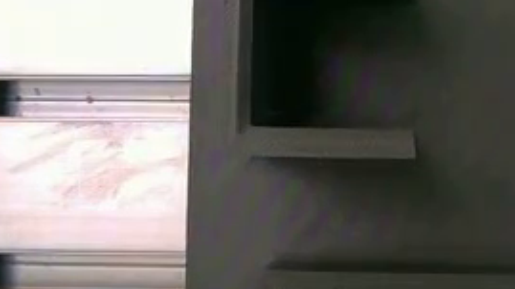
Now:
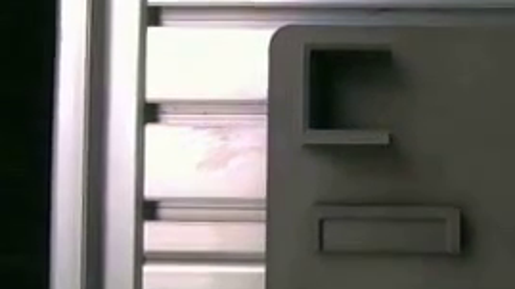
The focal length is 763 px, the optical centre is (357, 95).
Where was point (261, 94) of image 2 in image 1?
[181, 66]
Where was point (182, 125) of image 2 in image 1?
[42, 119]
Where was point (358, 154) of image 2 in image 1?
[351, 170]
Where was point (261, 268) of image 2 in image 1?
out of view
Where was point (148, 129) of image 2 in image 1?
out of view
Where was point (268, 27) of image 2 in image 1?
out of view
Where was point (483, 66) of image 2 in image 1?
out of view
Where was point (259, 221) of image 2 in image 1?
out of view
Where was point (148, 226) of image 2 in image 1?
out of view
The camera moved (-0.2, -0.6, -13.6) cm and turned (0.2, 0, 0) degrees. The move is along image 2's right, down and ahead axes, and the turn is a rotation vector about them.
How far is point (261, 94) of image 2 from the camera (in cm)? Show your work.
In image 1: (181, 66)
Lens distortion: small
Corrected for the turn = (181, 66) rotated by (-0.2, 0, 0) degrees = (181, 69)
Shift in x = 181 - 261 = -80 px
Pixels from centre = 181 - 357 = -176 px
Depth = (focal length * move right - pixels from centre * move ahead) / shift = (763 * (-0.2) - (-176) * (-13.6)) / (-80) = (-152.6 - 2393.6) / (-80) = -2546.2 / (-80) = 31.8 cm
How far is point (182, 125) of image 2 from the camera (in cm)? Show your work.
In image 1: (42, 119)
Lens distortion: small
Corrected for the turn = (42, 119) rotated by (-0.2, 0, 0) degrees = (42, 122)
Shift in x = 42 - 182 = -140 px
Pixels from centre = 42 - 357 = -315 px
Depth = (focal length * move right - pixels from centre * move ahead) / shift = (763 * (-0.2) - (-315) * (-13.6)) / (-140) = (-152.6 - 4284) / (-140) = -4436.6 / (-140) = 31.7 cm
